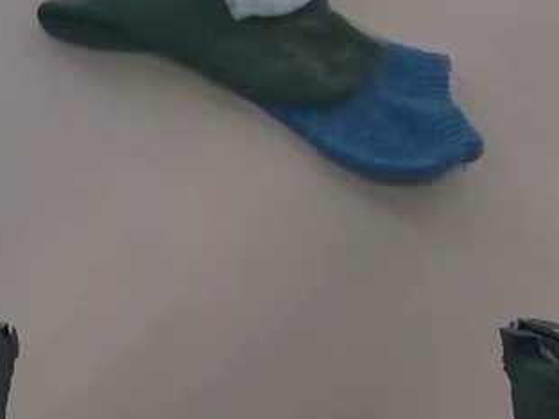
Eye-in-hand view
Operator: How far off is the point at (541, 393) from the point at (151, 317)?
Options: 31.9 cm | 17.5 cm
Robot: 17.5 cm
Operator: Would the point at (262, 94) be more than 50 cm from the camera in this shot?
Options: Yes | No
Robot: No
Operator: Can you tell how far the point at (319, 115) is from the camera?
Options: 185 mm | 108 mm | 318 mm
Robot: 318 mm
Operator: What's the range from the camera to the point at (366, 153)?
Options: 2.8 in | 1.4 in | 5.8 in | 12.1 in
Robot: 12.1 in
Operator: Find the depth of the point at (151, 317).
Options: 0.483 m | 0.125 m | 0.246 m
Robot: 0.246 m
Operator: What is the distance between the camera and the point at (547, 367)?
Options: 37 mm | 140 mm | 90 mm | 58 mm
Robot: 90 mm
